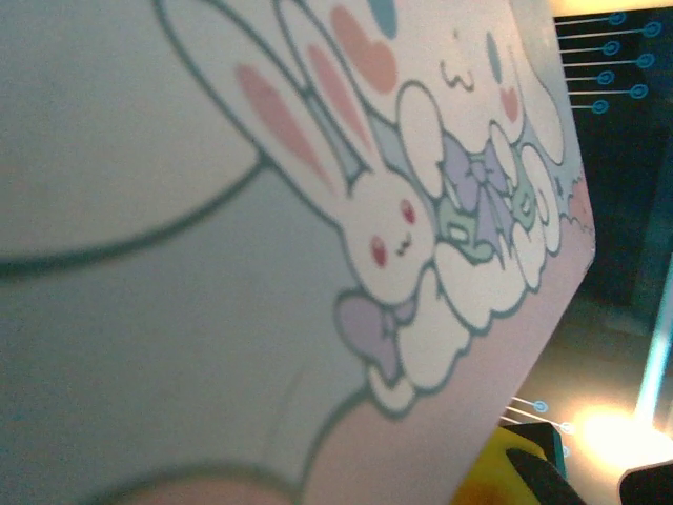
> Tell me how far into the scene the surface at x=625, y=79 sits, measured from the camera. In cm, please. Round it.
52 centimetres
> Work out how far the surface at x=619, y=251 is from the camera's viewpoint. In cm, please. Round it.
53 centimetres
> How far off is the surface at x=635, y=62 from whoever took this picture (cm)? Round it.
51 centimetres
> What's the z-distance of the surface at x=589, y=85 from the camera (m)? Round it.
0.54 metres
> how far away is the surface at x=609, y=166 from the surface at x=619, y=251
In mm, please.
112 millimetres
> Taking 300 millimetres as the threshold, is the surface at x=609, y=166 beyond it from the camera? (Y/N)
Y
